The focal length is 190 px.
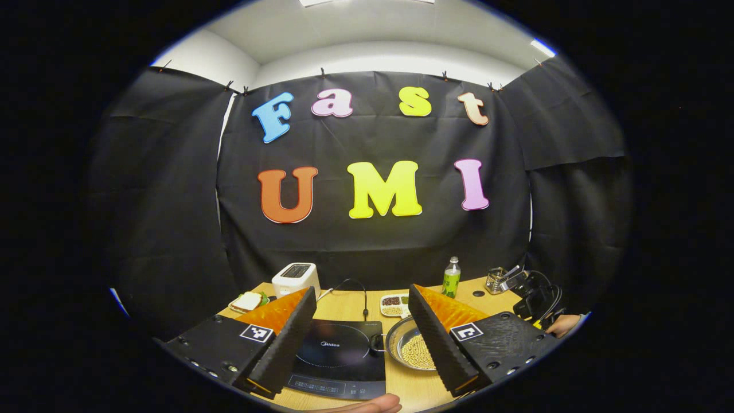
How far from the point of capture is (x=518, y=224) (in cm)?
73.1

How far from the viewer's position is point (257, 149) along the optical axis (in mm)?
826

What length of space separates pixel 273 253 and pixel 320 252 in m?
0.26

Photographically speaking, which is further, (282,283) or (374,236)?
(374,236)

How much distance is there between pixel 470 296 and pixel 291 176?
3.304 feet

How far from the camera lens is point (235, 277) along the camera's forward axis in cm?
77.5

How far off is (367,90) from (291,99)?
46.0cm

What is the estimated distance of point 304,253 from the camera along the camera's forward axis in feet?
2.72

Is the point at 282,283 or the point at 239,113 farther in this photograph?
the point at 239,113

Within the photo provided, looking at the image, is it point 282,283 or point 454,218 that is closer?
point 282,283

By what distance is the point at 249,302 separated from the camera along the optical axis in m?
0.48

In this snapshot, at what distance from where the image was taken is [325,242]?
83.7 centimetres

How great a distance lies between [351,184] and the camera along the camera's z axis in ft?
2.79

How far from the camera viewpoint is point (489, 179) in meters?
0.79

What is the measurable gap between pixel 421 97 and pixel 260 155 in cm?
97.1

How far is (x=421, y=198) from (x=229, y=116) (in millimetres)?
1286

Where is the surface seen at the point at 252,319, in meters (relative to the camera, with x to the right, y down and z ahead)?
(-0.067, 0.073, 0.073)

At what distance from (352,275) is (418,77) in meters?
1.38

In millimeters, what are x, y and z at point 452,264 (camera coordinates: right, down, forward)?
(299, 215, 554)

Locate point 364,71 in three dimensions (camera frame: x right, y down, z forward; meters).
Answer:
(-0.001, -1.021, 0.868)

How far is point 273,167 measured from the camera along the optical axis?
0.84 meters
